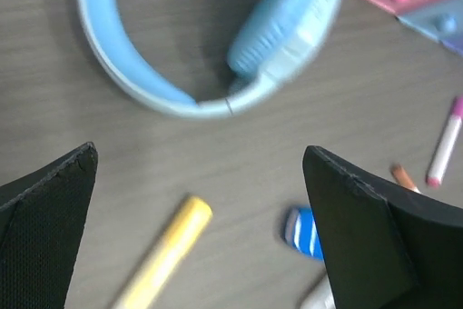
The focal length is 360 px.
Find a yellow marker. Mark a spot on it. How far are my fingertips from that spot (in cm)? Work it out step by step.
Where the fingertips would meet: at (203, 150), depth ≈ 14.9 cm
Yellow marker: at (193, 217), depth ≈ 29.5 cm
Forward = object depth - fingertip depth = 29.5 - 14.9 = 14.6 cm
Right of the fingertips ≈ -1.1 cm
Down from the fingertips ≈ 7.4 cm
Distance = √(forward² + right² + down²) = √(14.6² + (-1.1)² + 7.4²) = 16.4 cm
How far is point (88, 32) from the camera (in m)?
0.251
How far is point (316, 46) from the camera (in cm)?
26.5
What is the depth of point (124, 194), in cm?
29.2
